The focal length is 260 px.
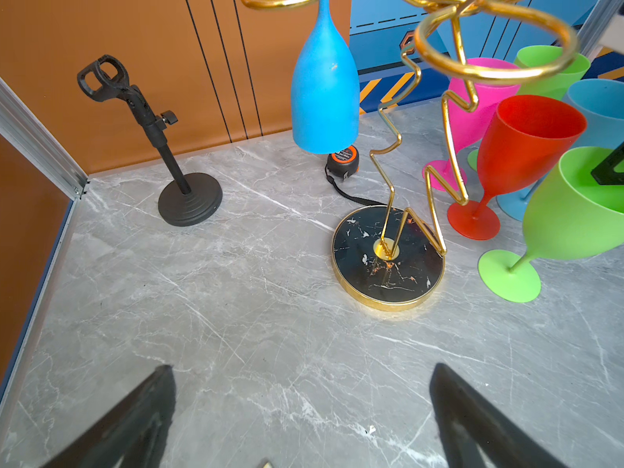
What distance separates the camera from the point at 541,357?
311mm

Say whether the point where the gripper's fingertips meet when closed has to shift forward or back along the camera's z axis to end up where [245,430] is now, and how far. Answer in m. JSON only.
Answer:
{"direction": "forward", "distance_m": 0.187}

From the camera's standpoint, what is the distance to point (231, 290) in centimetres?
37.2

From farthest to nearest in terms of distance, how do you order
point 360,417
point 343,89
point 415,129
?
point 415,129 → point 360,417 → point 343,89

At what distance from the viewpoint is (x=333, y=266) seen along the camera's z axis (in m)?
0.373

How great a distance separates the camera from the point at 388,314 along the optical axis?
34.5cm

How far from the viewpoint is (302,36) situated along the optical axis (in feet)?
1.577

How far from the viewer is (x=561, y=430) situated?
0.899ft

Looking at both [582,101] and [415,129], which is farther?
[415,129]

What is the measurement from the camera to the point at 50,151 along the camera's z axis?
0.484m

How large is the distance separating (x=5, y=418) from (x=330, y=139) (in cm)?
48.8

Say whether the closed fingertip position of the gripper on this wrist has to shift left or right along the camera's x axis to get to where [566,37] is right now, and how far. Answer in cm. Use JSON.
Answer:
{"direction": "right", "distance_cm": 8.7}

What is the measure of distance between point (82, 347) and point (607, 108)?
723 mm

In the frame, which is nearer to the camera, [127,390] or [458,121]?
[127,390]

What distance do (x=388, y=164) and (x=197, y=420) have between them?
468 millimetres

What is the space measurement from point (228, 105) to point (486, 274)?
53.7 centimetres

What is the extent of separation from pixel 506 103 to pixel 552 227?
15.0 centimetres

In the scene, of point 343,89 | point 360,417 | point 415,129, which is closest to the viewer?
point 343,89

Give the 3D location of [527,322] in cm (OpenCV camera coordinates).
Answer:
(26.5, 10.2, 33.3)

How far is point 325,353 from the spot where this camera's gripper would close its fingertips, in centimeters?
24.3

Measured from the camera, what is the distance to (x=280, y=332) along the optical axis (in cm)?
33.8

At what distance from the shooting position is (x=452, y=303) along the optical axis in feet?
1.146

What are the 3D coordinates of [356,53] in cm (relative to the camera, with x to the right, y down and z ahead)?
(8.8, -34.3, 52.8)

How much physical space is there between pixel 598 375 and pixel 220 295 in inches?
17.87

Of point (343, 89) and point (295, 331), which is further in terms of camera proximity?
point (295, 331)

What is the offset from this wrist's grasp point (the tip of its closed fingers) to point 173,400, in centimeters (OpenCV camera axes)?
(-4.6, 0.5, -0.5)

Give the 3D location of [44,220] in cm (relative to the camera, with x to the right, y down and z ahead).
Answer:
(-49.0, -2.3, 46.6)
